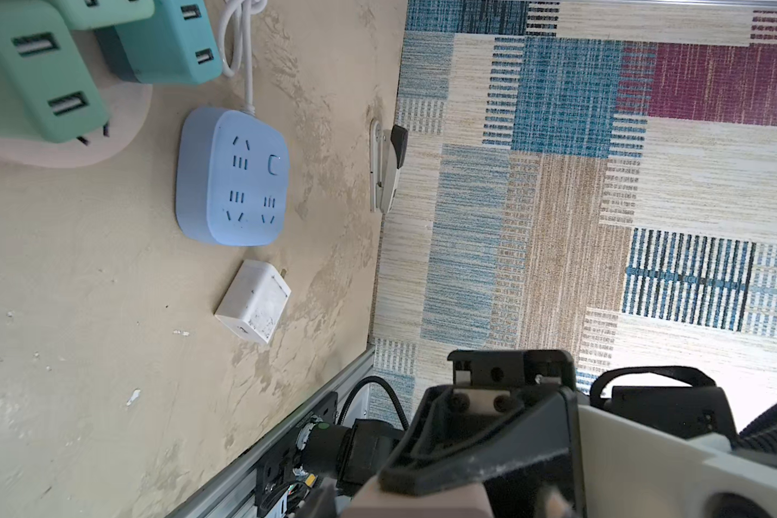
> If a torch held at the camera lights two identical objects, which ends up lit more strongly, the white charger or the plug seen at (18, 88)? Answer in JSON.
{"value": "the plug"}
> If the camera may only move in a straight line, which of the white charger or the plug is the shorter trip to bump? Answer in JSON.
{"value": "the plug"}
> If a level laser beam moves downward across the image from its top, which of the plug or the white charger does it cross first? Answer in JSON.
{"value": "the plug"}
